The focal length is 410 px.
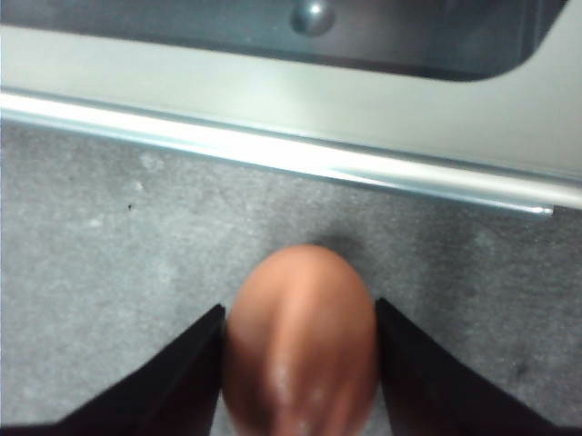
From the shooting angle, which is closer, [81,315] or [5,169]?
[81,315]

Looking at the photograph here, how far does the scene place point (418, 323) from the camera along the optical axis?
0.132 metres

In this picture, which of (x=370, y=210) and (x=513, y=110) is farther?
(x=370, y=210)

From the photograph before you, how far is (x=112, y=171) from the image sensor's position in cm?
16.2

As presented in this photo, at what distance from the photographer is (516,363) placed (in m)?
0.125

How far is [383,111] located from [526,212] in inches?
2.19

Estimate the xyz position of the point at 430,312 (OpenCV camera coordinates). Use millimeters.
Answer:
(43, 31, 133)

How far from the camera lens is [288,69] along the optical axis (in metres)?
0.089

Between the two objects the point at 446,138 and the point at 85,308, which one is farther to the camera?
the point at 85,308

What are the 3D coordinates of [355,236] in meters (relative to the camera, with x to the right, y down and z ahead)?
(0.020, 0.007, 0.143)

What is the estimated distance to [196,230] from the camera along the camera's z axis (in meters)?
0.151

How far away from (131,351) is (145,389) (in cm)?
7.2

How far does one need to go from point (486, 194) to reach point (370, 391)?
0.204 ft

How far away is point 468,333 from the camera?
0.129 meters

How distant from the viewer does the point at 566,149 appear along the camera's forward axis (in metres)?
0.090

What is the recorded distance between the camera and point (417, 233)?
0.140m

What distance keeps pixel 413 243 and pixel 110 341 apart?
11.0 centimetres

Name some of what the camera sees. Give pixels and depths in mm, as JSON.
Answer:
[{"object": "egg", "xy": [300, 336], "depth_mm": 91}]
